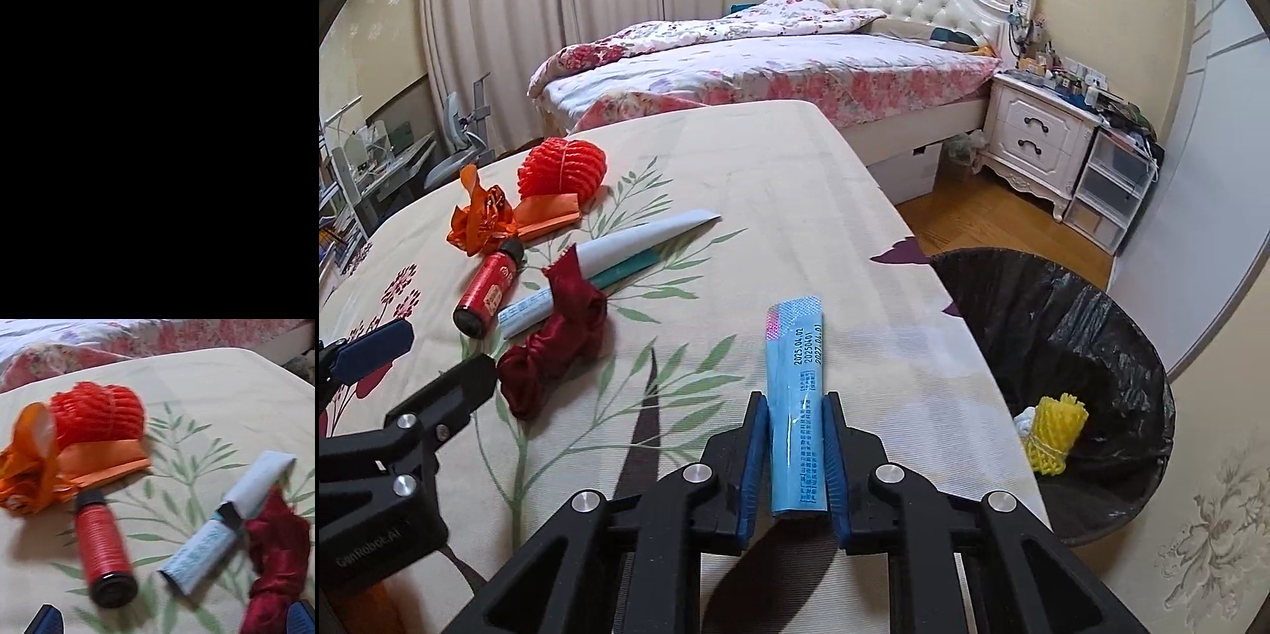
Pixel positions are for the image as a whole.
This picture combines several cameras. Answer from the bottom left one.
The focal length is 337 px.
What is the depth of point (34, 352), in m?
0.469
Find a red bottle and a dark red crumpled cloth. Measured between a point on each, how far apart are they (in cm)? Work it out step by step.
Red bottle: pixel (104, 551), depth ≈ 15.2 cm
Dark red crumpled cloth: pixel (276, 569), depth ≈ 14.3 cm
Difference in the image plane ≈ 7.7 cm
Depth difference = 15.2 − 14.3 = 0.9 cm
Distance = √(difference in the image plane² + depth difference²) = √(7.7² + 0.9²) = 7.8 cm
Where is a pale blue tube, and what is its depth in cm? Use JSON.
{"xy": [224, 531], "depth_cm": 17.4}
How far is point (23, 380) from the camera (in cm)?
47.5
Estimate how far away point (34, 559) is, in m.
0.179
